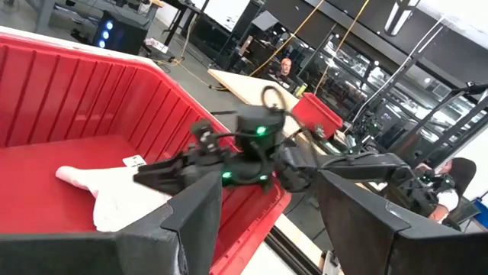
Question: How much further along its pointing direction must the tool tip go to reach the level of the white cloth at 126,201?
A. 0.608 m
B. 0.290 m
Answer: B

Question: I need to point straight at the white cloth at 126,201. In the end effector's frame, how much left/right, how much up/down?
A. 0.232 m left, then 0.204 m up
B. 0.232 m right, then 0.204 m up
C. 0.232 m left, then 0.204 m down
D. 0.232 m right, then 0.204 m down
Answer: C

